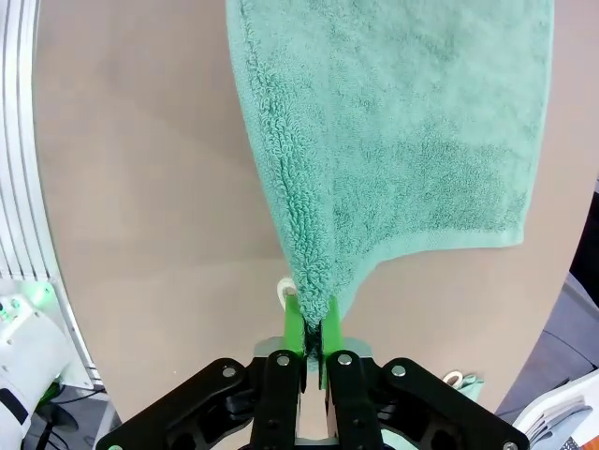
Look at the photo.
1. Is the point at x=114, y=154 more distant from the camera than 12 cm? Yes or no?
Yes.
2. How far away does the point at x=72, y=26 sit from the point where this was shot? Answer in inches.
7.5 in.
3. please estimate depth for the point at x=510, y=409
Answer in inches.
81.0 in.
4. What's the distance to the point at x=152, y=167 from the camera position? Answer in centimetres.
24.8 cm.
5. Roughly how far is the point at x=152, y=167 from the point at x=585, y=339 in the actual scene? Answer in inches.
116.8 in.
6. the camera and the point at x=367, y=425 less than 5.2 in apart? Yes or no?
Yes.
